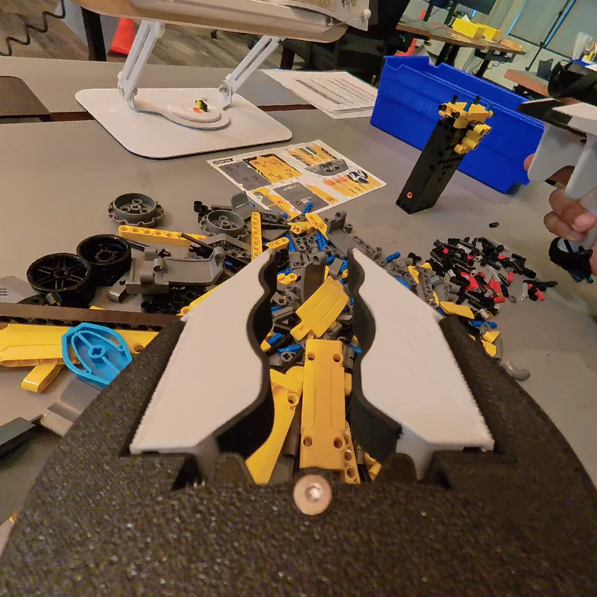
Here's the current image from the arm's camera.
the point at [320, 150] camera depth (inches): 18
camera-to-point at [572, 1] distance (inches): 166
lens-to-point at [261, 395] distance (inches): 3
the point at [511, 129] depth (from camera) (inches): 18
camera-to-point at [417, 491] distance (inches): 2
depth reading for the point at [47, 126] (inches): 13
